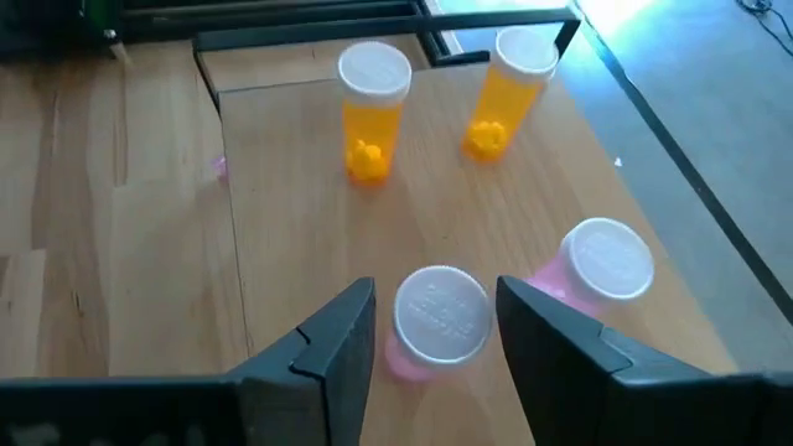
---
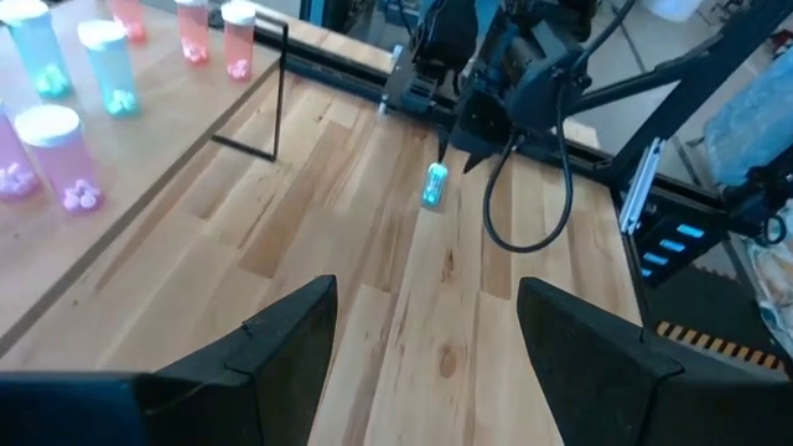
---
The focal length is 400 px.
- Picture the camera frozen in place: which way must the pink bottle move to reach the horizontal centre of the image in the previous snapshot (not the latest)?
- left
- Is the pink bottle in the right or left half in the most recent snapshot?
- left
